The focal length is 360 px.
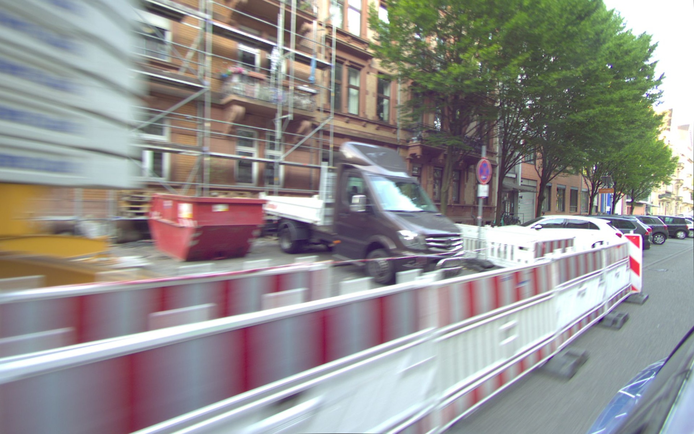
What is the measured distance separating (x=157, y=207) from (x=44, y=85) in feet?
24.9

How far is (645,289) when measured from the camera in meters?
7.25

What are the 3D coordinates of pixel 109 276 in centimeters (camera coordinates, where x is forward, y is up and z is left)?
(587, -100, 381)

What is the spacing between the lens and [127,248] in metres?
9.42

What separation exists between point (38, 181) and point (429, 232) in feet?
18.7

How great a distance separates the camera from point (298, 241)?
32.4ft

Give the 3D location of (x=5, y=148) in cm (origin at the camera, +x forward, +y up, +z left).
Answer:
(218, 37, 205)

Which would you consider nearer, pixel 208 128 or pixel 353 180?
pixel 353 180

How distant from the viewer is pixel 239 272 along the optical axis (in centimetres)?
718

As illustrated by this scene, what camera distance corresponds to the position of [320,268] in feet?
26.9

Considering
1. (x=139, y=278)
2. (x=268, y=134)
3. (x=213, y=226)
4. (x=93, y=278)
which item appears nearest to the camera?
(x=93, y=278)

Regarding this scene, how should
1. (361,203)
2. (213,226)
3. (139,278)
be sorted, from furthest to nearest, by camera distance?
(213,226) → (361,203) → (139,278)

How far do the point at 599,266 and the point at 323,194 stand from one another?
18.1 feet

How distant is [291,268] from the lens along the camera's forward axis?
790cm

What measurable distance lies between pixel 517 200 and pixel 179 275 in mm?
27720

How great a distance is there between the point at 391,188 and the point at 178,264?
5.29 m

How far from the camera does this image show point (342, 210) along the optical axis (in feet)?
26.3

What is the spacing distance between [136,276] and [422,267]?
16.4 ft

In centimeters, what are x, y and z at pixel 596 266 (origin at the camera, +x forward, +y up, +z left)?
(485, -70, -344)

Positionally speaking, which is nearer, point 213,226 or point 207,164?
point 213,226

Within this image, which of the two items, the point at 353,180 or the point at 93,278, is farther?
the point at 353,180

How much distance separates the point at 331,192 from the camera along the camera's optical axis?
28.4ft

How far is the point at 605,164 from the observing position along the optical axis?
28.9 metres
